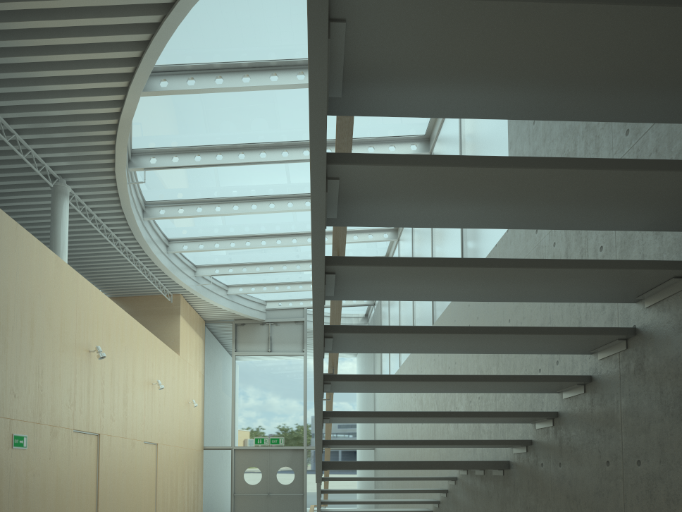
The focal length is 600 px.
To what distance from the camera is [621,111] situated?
2075mm

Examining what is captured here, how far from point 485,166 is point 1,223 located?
574 centimetres

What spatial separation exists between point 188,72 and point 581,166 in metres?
6.07

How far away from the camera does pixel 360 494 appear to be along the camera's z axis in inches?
605

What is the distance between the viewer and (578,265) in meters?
2.49

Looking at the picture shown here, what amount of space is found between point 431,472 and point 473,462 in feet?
11.1

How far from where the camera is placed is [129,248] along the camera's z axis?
11.1m

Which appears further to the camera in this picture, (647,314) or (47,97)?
(47,97)

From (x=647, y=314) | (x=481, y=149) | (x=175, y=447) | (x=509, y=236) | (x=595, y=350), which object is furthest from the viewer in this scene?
(x=175, y=447)

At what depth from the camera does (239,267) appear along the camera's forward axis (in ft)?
45.5

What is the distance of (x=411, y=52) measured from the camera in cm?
183

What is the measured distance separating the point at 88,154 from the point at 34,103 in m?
1.08

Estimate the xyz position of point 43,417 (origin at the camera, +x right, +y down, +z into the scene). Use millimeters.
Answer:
(-3420, 1797, 6664)

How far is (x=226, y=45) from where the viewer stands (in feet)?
23.2

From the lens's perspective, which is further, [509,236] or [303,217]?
[303,217]

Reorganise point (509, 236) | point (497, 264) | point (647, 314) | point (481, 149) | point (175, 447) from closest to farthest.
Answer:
1. point (497, 264)
2. point (647, 314)
3. point (509, 236)
4. point (481, 149)
5. point (175, 447)

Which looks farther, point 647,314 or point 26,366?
point 26,366

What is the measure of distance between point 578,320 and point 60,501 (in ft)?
20.8

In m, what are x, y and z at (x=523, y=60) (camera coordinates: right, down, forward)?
(0.50, -0.51, 1.86)

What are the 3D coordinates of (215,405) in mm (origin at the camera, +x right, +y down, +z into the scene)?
(-3477, 3981, 16092)

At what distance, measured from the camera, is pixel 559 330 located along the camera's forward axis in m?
2.90

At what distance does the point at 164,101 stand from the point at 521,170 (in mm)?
6563

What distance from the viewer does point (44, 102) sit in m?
6.85
